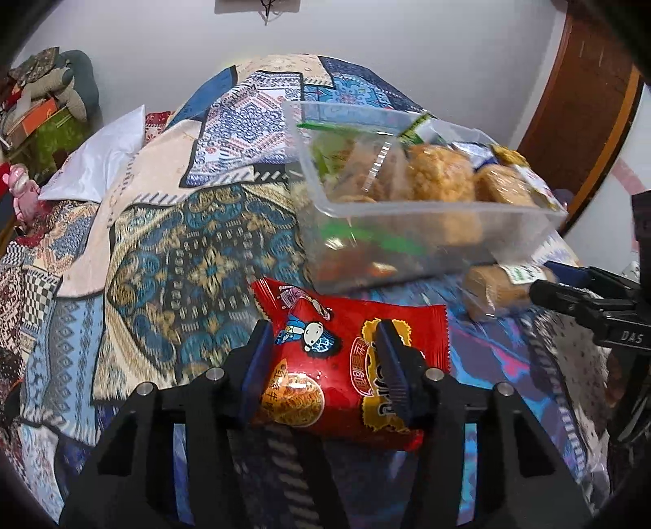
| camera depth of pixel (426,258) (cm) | 15.0 |
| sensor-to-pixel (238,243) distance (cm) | 17.6 |
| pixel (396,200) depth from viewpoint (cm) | 13.8 |
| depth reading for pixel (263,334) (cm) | 9.8 |
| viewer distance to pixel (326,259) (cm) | 12.5 |
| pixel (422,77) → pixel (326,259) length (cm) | 159.4 |
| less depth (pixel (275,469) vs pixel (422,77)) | pixel (275,469) |
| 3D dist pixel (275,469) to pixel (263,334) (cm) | 7.3 |
